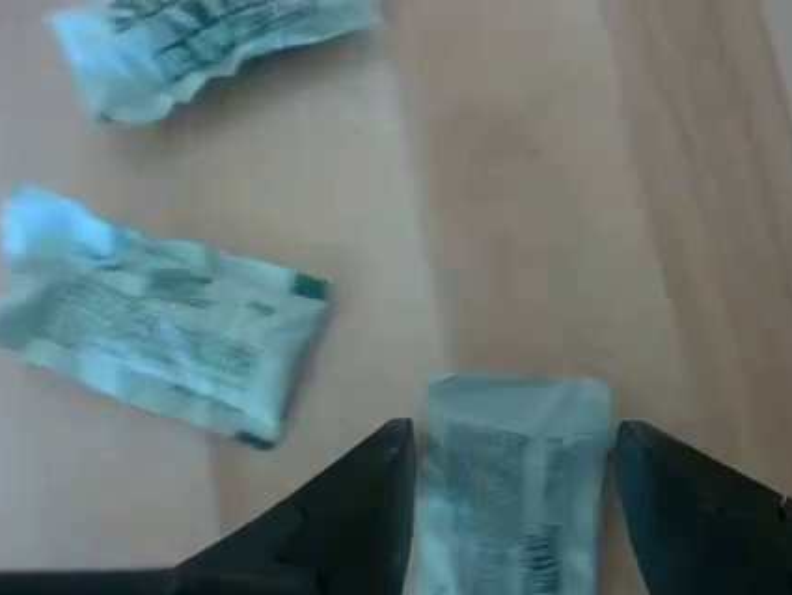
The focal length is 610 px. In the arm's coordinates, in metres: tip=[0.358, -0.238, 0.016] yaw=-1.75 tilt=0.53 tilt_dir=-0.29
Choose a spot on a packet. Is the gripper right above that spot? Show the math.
Packet: pixel (513, 420)
Going straight down, the gripper lands at: (519, 446)
Error right in the image ≈ -0.001 m
Error up in the image ≈ 0.005 m
Image right, in the arm's axes = (cos(yaw), sin(yaw)) = (cos(-1.75), sin(-1.75)) = (-0.178, -0.984)
Image up, in the arm's axes = (-sin(yaw), cos(yaw)) = (0.984, -0.178)
Move = error right × image right + error up × image up = -0.001 × (-0.178, -0.984) + 0.005 × (0.984, -0.178) = (0.005, 0.000) m
New position = tip + move = (0.358, -0.238) + (0.005, 0.000) = (0.363, -0.238) m
Length of the move = √(0.005² + 0.000²) = 0.005 m
Lined up (within 0.02 m)? 0.005 < 0.02, so yes
